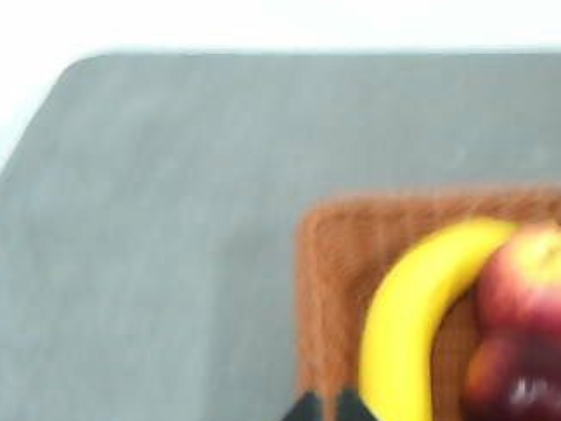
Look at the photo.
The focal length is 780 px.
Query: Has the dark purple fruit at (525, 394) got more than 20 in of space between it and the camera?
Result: no
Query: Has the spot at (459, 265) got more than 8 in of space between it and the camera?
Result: yes
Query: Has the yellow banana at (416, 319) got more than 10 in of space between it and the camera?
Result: yes
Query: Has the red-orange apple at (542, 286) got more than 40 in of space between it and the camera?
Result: no
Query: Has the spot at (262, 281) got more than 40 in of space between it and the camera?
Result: no
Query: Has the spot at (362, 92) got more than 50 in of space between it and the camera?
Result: no
